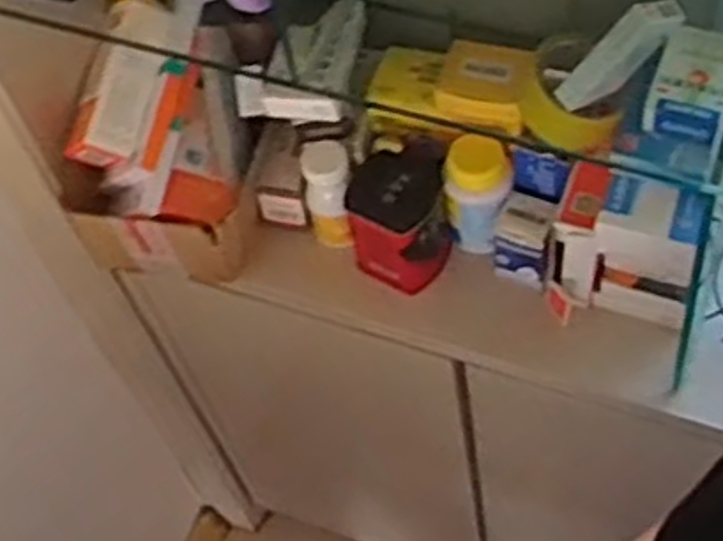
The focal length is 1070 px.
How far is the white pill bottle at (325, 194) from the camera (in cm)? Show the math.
Edges: (323, 139), (327, 248)
Physical span ≈ 9.7 cm
Apparent span = √((327 − 323)² + (248 − 139)²) = 109 px
Depth = focal length × physical span / apparent span = 1070 × 9.7 / 109 = 95.2 cm
